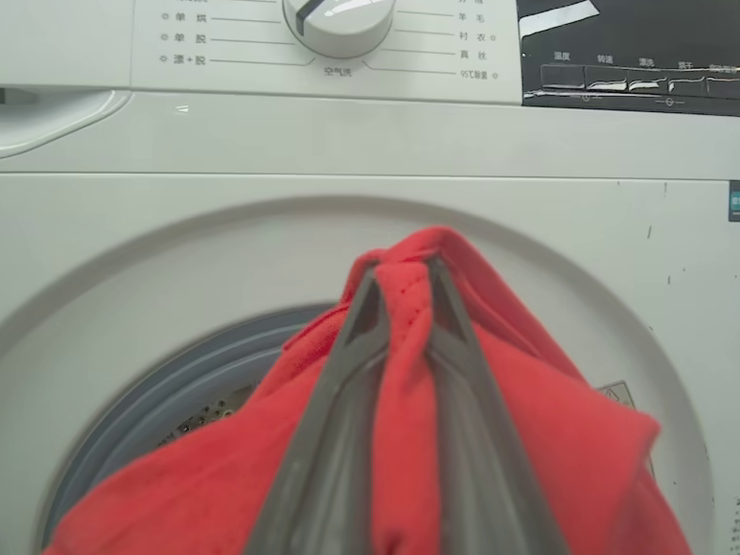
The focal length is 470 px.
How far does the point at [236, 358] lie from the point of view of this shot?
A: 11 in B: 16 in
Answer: A: 11 in
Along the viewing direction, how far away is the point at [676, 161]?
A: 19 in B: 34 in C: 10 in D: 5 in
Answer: C: 10 in
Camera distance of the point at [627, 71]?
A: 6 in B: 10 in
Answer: B: 10 in
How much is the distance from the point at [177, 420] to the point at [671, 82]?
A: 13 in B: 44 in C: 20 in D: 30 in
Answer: A: 13 in
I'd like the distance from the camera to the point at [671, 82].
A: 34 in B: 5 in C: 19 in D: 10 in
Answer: D: 10 in
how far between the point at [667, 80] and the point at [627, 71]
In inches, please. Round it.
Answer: 1 in
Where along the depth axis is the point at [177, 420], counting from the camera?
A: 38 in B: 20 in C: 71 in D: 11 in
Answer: D: 11 in
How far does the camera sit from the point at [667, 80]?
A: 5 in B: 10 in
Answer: B: 10 in
